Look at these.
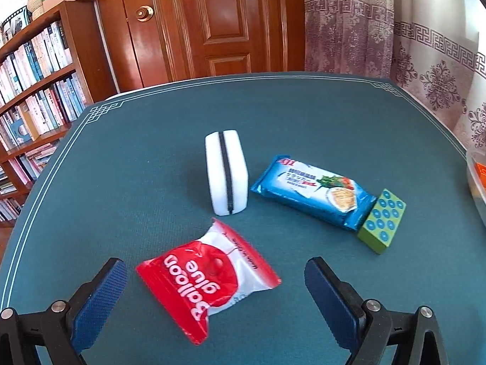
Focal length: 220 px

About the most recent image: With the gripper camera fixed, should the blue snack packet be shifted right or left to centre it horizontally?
left
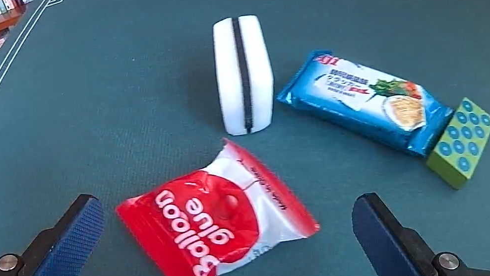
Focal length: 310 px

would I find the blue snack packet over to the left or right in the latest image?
right
